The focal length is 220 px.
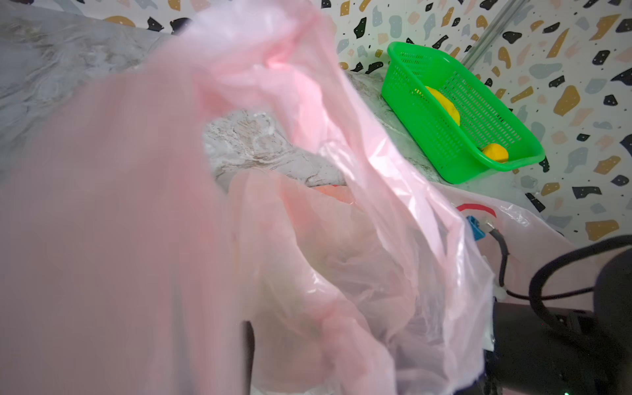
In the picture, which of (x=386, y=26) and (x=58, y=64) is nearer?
(x=58, y=64)

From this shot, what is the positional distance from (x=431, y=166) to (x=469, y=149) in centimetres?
9.4

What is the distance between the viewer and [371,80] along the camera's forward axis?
0.60 m

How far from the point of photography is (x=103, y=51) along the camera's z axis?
1.181 feet

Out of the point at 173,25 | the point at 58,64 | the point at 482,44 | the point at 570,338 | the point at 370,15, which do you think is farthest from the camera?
the point at 482,44

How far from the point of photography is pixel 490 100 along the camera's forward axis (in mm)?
552

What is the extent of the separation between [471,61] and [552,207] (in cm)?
46.8

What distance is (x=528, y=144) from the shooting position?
0.50 metres

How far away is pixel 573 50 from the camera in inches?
20.56

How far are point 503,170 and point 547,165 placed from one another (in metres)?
0.33

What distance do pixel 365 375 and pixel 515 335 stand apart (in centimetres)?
12.8

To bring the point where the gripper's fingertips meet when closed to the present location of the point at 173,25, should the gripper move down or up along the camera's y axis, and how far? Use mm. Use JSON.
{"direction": "up", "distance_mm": 389}

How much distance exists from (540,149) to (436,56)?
328 mm

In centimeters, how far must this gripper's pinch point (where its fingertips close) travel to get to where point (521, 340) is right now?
15.1

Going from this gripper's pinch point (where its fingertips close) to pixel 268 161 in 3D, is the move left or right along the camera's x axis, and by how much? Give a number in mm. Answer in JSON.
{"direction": "left", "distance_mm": 71}

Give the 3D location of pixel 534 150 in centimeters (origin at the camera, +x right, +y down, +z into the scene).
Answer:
(49.5, -11.6, 49.3)

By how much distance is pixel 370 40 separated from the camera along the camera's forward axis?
0.59 m

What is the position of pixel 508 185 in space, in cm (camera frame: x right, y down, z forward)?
(49.4, -4.7, 55.6)

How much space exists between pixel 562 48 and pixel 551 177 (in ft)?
0.95

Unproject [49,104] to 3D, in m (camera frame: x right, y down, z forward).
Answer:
(-0.342, -0.124, 0.288)

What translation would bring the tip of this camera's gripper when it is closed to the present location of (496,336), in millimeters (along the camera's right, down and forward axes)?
(129, 35, 59)

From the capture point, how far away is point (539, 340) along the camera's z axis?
0.14 m

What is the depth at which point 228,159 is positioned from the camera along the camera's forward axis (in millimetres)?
331

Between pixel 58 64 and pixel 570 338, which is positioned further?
pixel 58 64

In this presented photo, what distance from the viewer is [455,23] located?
0.61 metres

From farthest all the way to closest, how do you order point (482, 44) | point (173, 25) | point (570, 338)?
point (482, 44)
point (173, 25)
point (570, 338)

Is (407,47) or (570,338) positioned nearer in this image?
(570,338)
